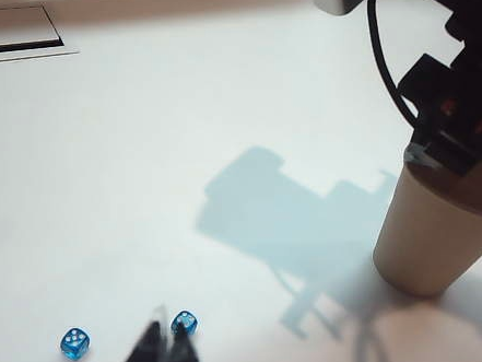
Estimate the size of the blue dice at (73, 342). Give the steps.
True span ≈ 1.6 cm
Edges: (65, 334), (85, 354)
Span in pixels = √((85 − 65)² + (354 − 334)²) = 28 px
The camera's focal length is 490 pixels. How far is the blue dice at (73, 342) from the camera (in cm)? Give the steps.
Distance from the camera = focal length × true span / span in pixels = 490 × 1.6 / 28 = 28.0 cm
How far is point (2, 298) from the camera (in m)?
0.295
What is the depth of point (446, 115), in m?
0.246
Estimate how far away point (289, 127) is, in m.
0.467
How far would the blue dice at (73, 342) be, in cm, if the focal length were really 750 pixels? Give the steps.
Distance from the camera = focal length × true span / span in pixels = 750 × 1.6 / 28 = 42.9 cm
